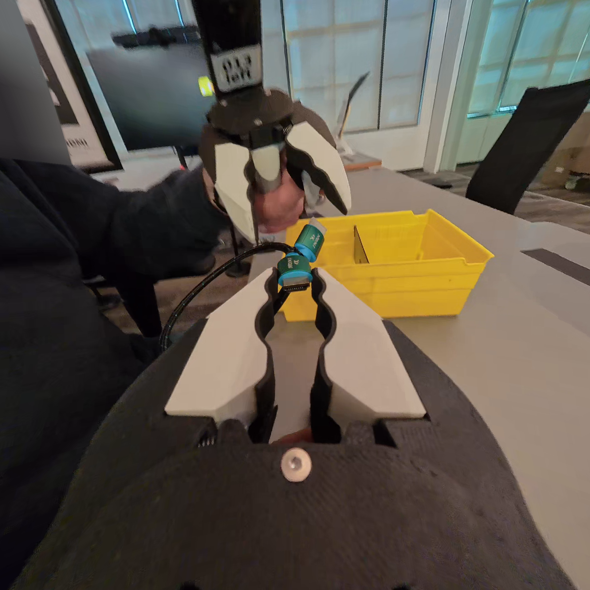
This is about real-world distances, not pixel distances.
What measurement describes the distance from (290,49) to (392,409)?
17.548 feet

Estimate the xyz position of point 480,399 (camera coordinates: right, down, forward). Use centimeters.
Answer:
(19.8, 11.1, 26.5)

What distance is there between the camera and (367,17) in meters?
3.669

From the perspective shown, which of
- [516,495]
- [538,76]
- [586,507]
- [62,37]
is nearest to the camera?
[516,495]

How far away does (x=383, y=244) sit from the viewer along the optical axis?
515mm

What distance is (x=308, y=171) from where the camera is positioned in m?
0.203

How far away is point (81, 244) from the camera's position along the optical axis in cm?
32.9

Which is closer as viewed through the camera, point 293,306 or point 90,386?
point 90,386

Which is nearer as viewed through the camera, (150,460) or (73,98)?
(150,460)

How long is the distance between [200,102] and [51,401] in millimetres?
3712

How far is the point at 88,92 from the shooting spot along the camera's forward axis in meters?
0.518

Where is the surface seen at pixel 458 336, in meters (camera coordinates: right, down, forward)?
(0.225, 0.058, 0.341)

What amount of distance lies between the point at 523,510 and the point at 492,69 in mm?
6082

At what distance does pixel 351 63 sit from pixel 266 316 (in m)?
5.412

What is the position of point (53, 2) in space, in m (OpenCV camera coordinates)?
(-0.440, -0.533, 0.451)

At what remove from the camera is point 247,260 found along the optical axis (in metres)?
2.181

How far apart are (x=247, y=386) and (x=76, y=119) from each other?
0.741m

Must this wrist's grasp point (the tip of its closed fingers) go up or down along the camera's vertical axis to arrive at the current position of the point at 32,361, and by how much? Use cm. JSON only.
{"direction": "down", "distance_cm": 6.7}

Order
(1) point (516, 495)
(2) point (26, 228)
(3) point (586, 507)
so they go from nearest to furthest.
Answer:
(1) point (516, 495) < (3) point (586, 507) < (2) point (26, 228)

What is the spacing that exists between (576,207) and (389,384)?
3.779 meters

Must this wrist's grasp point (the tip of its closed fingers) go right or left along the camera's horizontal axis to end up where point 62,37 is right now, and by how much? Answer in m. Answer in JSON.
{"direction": "left", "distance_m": 0.443}

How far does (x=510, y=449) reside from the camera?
8.78 inches

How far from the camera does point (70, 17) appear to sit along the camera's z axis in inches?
129.60

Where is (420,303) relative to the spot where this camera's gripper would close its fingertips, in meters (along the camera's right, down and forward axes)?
(0.183, 0.027, 0.209)

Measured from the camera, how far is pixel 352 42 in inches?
150.07

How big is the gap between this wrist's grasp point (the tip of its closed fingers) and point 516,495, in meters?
0.125

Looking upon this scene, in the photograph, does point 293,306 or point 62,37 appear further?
point 62,37
